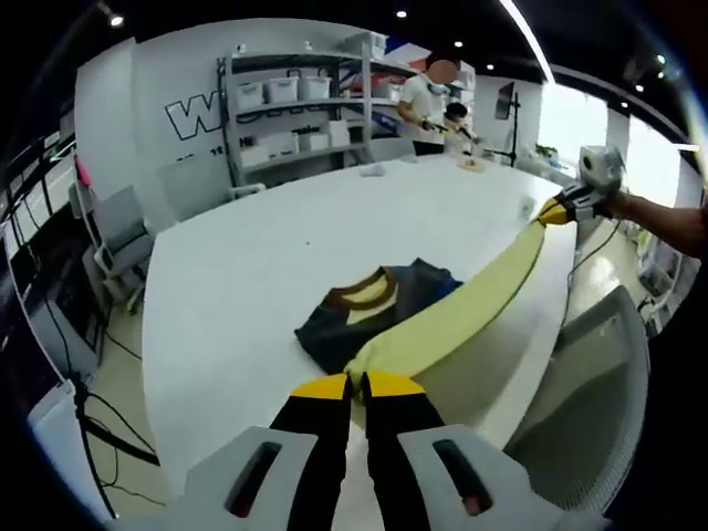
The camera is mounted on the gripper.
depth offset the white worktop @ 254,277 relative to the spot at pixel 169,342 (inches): 6.3
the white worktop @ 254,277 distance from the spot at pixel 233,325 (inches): 5.6
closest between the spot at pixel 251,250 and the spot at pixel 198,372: spot at pixel 198,372
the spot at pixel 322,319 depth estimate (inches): 14.7
